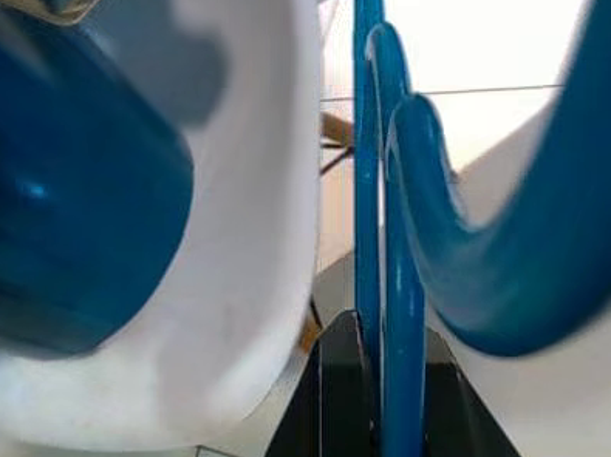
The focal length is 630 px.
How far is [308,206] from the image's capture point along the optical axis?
39.3 centimetres

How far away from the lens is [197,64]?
20.64 inches

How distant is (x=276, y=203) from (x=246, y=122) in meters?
0.086

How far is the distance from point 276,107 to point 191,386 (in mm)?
191

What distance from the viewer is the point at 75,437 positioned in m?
0.466

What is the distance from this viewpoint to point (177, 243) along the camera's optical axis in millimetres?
467

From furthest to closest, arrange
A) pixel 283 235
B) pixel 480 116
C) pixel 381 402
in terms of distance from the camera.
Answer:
1. pixel 480 116
2. pixel 283 235
3. pixel 381 402

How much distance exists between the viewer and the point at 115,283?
43.3 cm

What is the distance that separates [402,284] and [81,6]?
0.294m

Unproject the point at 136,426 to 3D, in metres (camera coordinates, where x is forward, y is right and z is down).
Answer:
(0.431, -0.114, 0.135)

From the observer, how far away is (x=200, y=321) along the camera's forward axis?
423 millimetres

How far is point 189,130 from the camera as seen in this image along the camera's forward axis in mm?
525

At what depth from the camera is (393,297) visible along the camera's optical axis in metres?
0.067

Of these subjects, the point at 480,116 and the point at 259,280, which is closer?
the point at 259,280

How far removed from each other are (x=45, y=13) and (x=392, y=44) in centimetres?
26.0

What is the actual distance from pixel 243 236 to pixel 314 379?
1.110 feet

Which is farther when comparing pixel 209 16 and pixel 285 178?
pixel 209 16

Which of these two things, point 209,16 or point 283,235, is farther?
point 209,16

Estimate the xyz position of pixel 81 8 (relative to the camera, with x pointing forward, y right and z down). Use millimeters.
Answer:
(310, -107, -106)

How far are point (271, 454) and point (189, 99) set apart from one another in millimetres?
483

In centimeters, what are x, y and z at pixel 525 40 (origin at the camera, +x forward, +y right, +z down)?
(83.9, 29.1, -24.9)

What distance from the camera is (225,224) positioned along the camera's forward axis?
1.431ft

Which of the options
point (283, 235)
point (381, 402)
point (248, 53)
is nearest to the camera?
point (381, 402)
